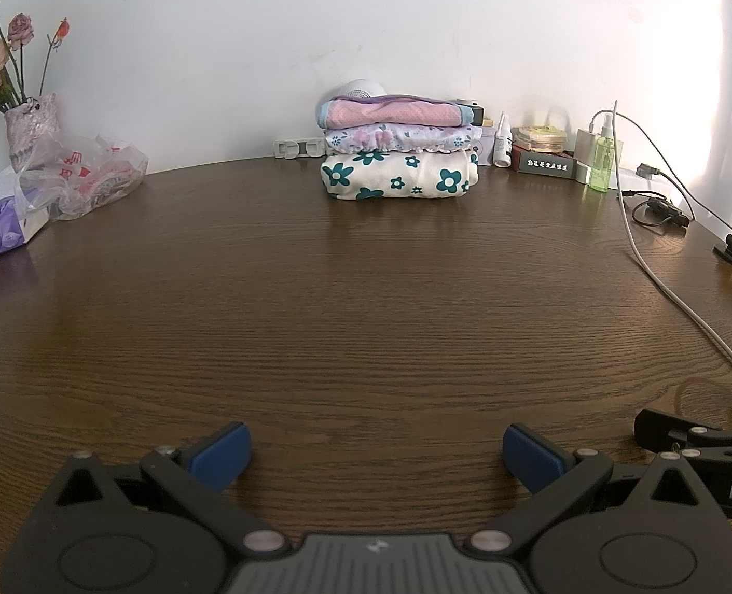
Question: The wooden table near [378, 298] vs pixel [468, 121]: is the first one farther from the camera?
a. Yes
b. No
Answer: b.

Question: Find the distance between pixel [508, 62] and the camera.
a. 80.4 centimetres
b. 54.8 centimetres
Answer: b.

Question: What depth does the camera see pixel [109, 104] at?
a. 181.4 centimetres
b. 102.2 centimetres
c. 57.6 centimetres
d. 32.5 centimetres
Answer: c.

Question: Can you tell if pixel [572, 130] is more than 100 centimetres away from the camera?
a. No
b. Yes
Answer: a.

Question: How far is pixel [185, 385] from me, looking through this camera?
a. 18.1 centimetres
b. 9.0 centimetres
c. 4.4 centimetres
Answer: a.

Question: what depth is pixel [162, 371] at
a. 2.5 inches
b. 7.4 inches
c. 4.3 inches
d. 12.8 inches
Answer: b.

